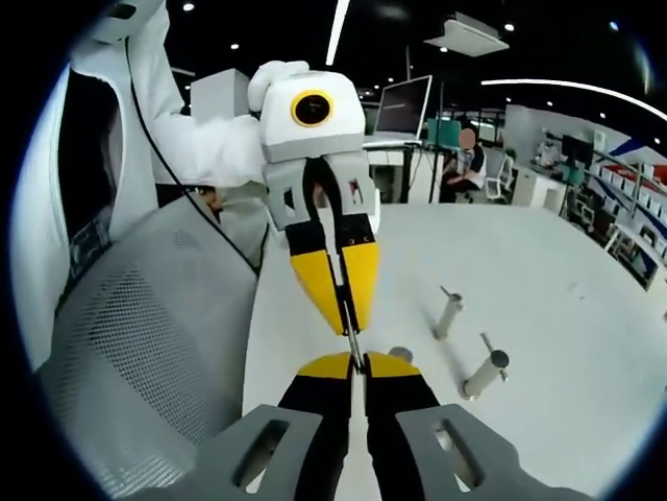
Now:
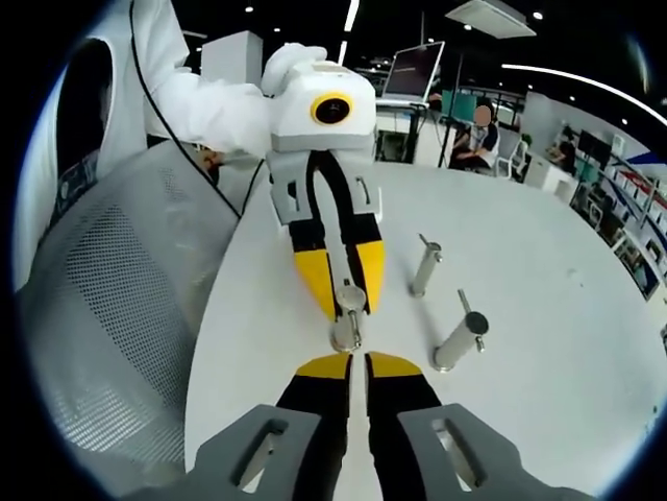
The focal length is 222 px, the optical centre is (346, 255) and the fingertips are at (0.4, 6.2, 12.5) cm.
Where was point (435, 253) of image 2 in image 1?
[457, 303]
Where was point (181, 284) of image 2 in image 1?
[203, 335]
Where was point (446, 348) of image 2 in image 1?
[473, 380]
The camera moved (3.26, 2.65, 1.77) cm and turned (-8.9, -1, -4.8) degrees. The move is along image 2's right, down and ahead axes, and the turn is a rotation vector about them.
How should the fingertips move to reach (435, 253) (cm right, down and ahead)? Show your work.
Same point in image 1: (457, 303)
Lens distortion: too large to triangulate
Depth: about 18.3 cm
Right of the camera: about 7.7 cm
Down from the camera: about -0.2 cm
Offset = (right, down, depth) - fingertips = (7.7, -0.2, 18.3) - (0.4, 6.2, 12.5) = (7.3, -6.4, 5.8) cm
Is that point where the fingertips would close? no
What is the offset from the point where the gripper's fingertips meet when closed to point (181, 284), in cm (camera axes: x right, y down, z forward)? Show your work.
Same point in image 1: (203, 335)
Lens distortion: too large to triangulate
Depth: about 19.8 cm
Right of the camera: about -18.6 cm
Down from the camera: about 3.3 cm
Offset = (right, down, depth) - fingertips = (-18.6, 3.3, 19.8) - (0.4, 6.2, 12.5) = (-19.0, -2.9, 7.3) cm
Is that point where the fingertips would close? no
